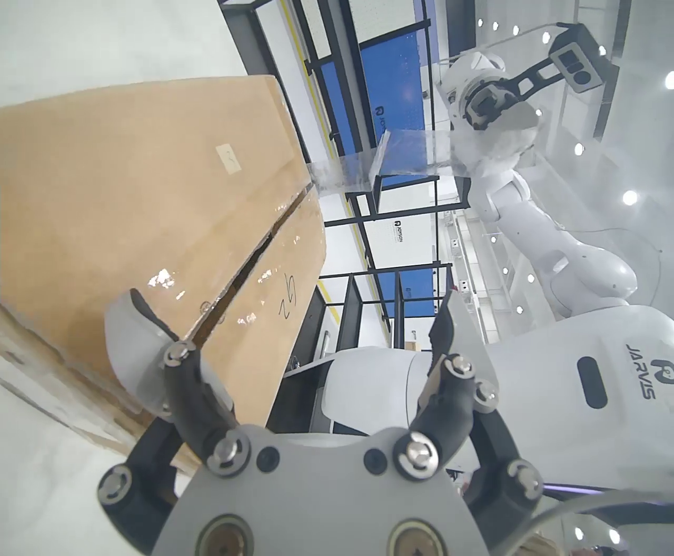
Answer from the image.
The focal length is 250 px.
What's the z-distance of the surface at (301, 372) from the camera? Along the camera's viewing axis, the surface at (301, 372) is 801 millimetres out.
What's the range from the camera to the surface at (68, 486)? The distance from the camera to the surface at (68, 486) is 195 millimetres.
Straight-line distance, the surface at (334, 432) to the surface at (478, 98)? From the surface at (334, 432) to the surface at (478, 98) it is 651 millimetres.
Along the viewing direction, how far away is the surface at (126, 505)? The depth of the surface at (126, 505) is 56 millimetres.
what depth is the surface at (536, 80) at Seen from the camera, the surface at (536, 80) lies at a depth of 296 millimetres.
